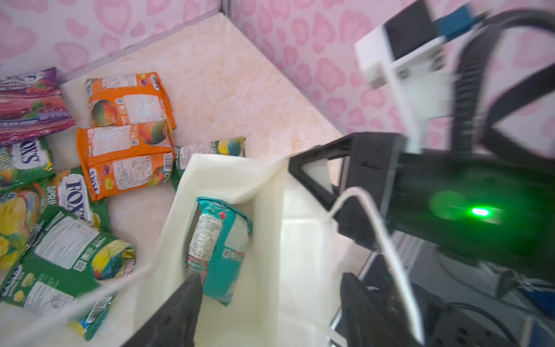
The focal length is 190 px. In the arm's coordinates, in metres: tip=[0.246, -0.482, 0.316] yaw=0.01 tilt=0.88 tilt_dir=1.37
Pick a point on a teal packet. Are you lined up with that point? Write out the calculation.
Teal packet: at (218, 243)
Where the gripper would land if lowered straight down: (235, 264)
Gap right in the picture ≈ -0.029 m
Gap up in the picture ≈ 0.028 m
Picture right, in the arm's axes = (cos(yaw), sin(yaw)) = (cos(0.01), sin(0.01)) = (1.000, 0.010)
Picture up, in the arm's axes = (-sin(yaw), cos(yaw)) = (-0.010, 1.000)
Move = gap right × picture right + gap up × picture up = -0.029 × (1.000, 0.010) + 0.028 × (-0.010, 1.000) = (-0.029, 0.028) m
Target = tip + move = (0.246, -0.482) + (-0.029, 0.028) = (0.217, -0.454) m
Distance to move = √((-0.029)² + 0.028²) = 0.040 m
Lined up (within 0.02 m)? 0.040 ≥ 0.02, so no
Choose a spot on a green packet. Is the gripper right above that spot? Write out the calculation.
Green packet: at (72, 257)
Where the gripper would land if lowered straight down: (235, 264)
Gap right in the picture ≈ -0.239 m
Gap up in the picture ≈ 0.012 m
Picture right, in the arm's axes = (cos(yaw), sin(yaw)) = (cos(0.01), sin(0.01)) = (1.000, 0.010)
Picture up, in the arm's axes = (-sin(yaw), cos(yaw)) = (-0.010, 1.000)
Move = gap right × picture right + gap up × picture up = -0.239 × (1.000, 0.010) + 0.012 × (-0.010, 1.000) = (-0.239, 0.010) m
Target = tip + move = (0.246, -0.482) + (-0.239, 0.010) = (0.007, -0.472) m
Distance to move = √((-0.239)² + 0.010²) = 0.239 m
Lined up (within 0.02 m)? 0.239 ≥ 0.02, so no
